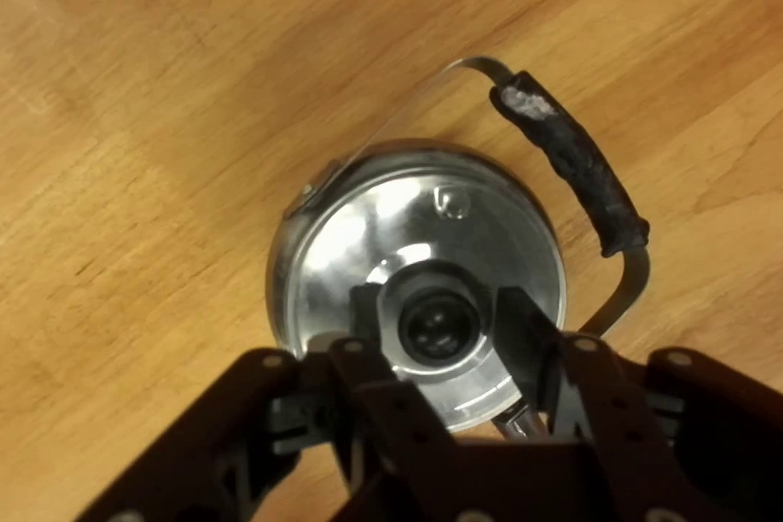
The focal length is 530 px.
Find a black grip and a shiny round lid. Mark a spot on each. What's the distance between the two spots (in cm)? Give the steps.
Black grip: pixel (525, 104), depth ≈ 17.5 cm
Shiny round lid: pixel (425, 205), depth ≈ 16.8 cm
Difference across the image ≈ 4.8 cm
Depth difference = 17.5 - 16.8 = 0.7 cm
Total distance = √(difference across the image² + depth difference²) = √(4.8² + 0.7²) = 4.9 cm
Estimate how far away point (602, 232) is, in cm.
19.1
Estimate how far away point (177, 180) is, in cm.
24.1
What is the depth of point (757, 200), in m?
0.254
